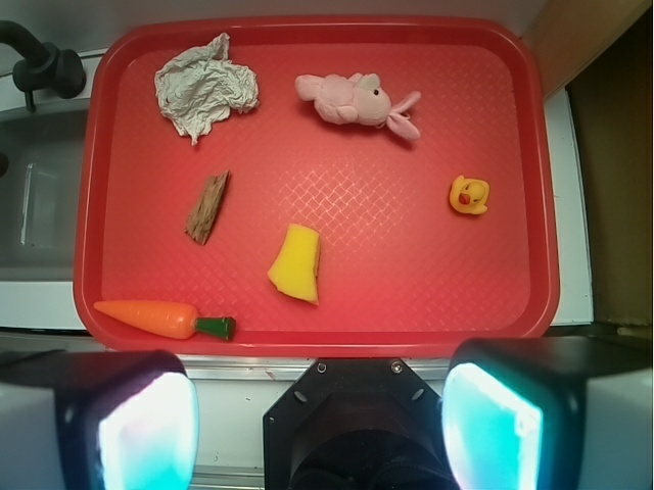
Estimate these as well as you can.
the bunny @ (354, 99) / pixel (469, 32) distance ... 14.1 cm.
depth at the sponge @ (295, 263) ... 26.4 cm.
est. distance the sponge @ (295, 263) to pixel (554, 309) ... 21.7 cm.
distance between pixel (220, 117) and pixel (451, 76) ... 21.6 cm.
